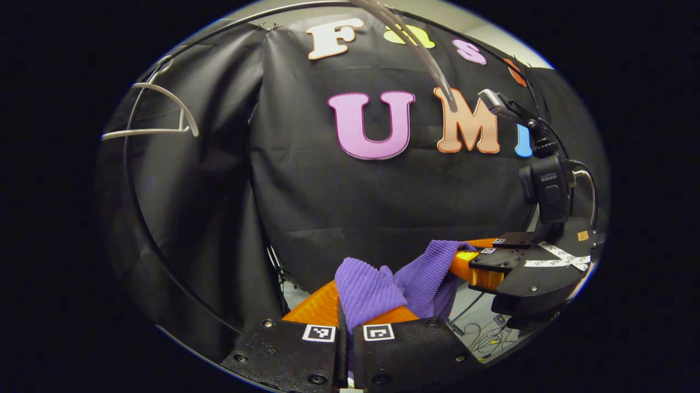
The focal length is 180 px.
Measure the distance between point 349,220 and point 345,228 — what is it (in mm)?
28

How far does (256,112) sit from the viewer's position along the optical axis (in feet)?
1.357

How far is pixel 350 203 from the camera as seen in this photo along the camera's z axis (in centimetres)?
44.3

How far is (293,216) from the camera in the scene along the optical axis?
1.550ft

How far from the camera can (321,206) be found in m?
0.453

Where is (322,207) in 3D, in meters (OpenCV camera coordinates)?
(-0.072, 0.023, 0.453)

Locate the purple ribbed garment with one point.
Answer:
(371, 290)

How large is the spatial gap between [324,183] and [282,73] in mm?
441

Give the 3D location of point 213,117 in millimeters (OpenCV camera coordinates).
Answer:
(-360, -247, 302)

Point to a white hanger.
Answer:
(158, 117)

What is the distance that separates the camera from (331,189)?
1.460 ft

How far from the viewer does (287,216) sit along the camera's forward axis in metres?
0.475

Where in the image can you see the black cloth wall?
[383, 207]

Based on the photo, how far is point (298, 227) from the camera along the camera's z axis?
0.474 metres

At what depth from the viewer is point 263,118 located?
419mm
